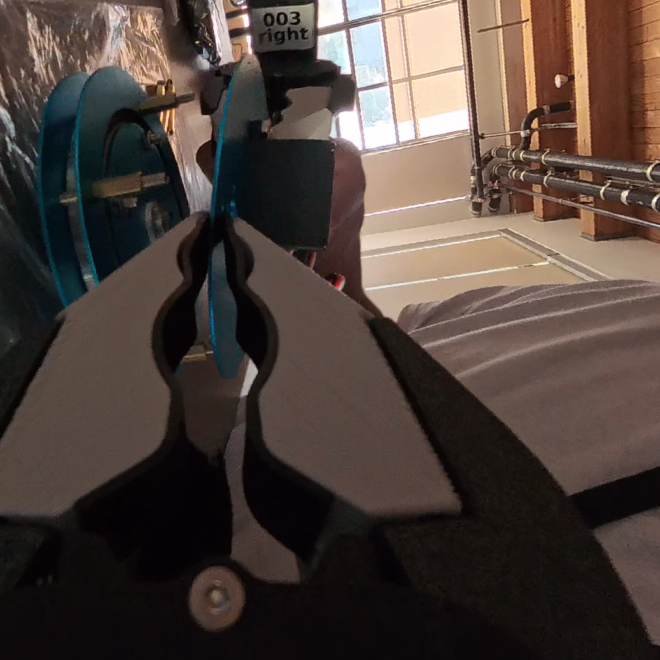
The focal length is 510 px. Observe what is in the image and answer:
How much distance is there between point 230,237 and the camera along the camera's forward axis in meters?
0.119

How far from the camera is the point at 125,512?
2.62 inches

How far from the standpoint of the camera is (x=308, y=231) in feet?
0.612

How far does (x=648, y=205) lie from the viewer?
3.712 metres

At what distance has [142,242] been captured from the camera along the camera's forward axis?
0.566 feet

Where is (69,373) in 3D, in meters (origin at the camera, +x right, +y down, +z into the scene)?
(-0.043, 0.007, 0.077)

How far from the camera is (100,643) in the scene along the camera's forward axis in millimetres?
49

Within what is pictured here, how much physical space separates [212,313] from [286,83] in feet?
0.662

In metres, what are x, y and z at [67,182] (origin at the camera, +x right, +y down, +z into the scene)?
(-0.078, -0.044, 0.134)

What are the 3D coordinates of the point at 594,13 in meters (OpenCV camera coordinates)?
(2.038, -2.591, 4.379)

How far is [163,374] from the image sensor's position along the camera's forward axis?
8.2cm

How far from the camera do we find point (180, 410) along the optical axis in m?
0.076

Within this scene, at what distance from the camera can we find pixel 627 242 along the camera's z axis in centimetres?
480.8
